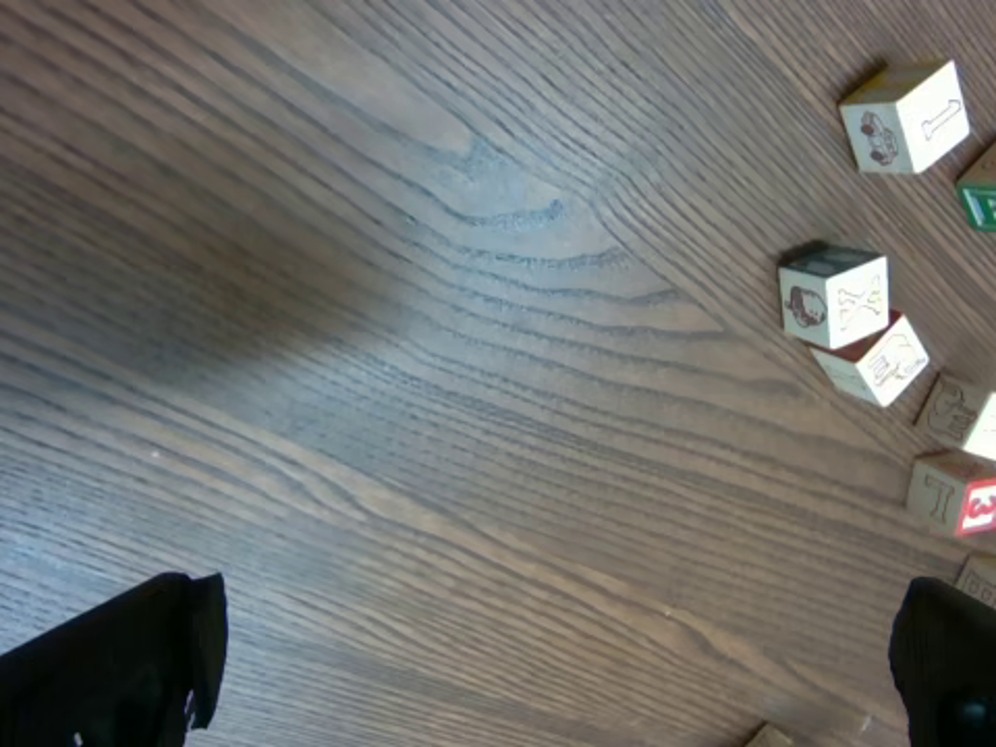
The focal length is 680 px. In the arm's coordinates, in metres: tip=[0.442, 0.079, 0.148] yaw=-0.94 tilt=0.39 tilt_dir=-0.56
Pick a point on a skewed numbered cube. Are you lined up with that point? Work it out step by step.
Skewed numbered cube: pixel (907, 117)
Where the gripper would land: (371, 341)
Gap right in the image ≈ 0.193 m
Gap up in the image ≈ 0.077 m
Image right, in the arm's axes = (cos(yaw), sin(yaw)) = (cos(-0.94), sin(-0.94)) = (0.590, -0.808)
Image up, in the arm's axes = (-sin(yaw), cos(yaw)) = (0.808, 0.590)
Move = gap right * image right + gap up * image up = 0.193 * (0.590, -0.808) + 0.077 * (0.808, 0.590) = (0.176, -0.111) m
Target = tip + move = (0.442, 0.079) + (0.176, -0.111) = (0.618, -0.032) m
Distance to move = sqrt(0.176^2 + (-0.111)^2) = 0.208 m
Lined up (within 0.02 m)? 0.208 >= 0.02, so no
